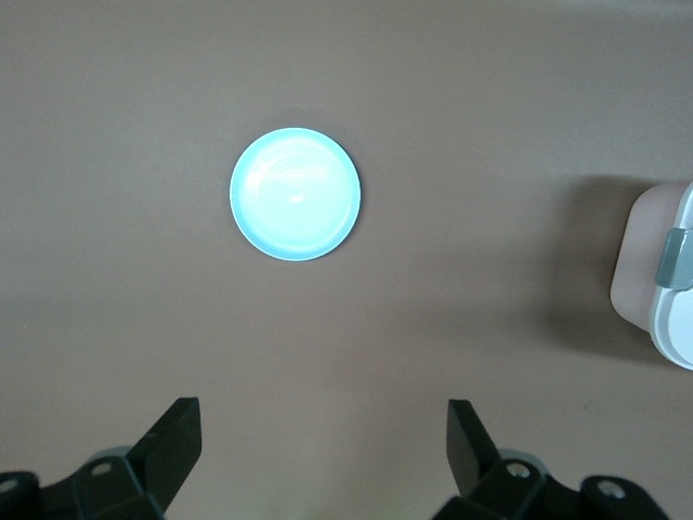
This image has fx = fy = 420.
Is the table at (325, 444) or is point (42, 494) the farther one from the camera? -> The table at (325, 444)
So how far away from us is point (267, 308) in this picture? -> 63.3 centimetres
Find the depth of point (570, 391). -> 63.1 centimetres
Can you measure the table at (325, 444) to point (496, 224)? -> 42.7 centimetres
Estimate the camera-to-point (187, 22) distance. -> 57.8 centimetres
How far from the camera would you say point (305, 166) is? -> 58.9 centimetres
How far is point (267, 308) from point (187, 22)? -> 41.9 centimetres
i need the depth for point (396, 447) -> 65.6 centimetres
